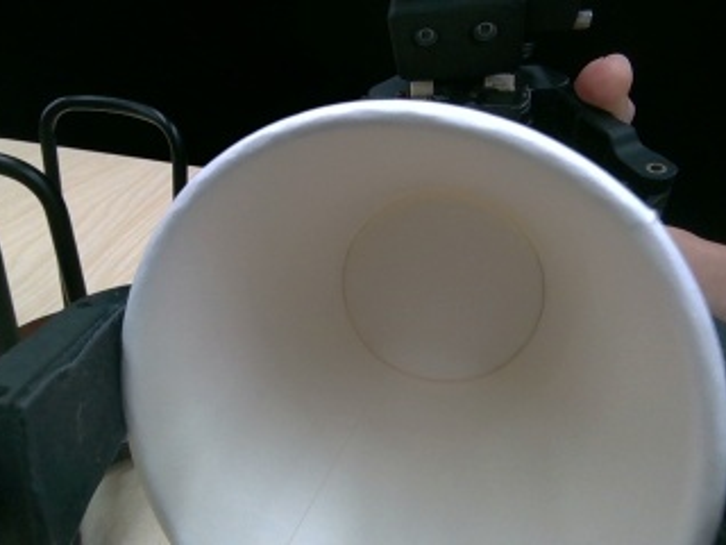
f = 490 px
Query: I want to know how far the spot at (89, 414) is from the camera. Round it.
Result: 0.06 metres.
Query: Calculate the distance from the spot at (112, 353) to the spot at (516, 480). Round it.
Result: 0.06 metres.
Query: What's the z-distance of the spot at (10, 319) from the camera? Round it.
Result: 0.13 metres.
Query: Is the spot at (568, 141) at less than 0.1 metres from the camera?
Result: No.
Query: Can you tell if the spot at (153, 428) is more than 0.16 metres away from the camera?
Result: No.
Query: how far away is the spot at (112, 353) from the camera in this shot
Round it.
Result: 0.07 metres.
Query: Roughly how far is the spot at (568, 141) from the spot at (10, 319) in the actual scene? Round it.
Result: 0.19 metres.
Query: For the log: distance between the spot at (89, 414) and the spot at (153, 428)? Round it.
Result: 0.01 metres.
